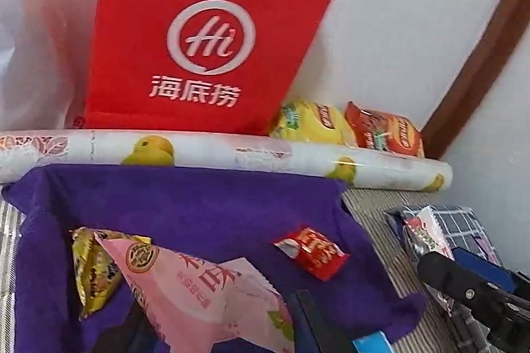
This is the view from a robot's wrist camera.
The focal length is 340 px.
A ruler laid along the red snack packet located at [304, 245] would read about 0.061 m.
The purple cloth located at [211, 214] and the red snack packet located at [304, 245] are 0.100 m apart.
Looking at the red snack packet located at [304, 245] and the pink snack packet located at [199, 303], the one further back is the red snack packet.
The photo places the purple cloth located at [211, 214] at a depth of 0.354 m.
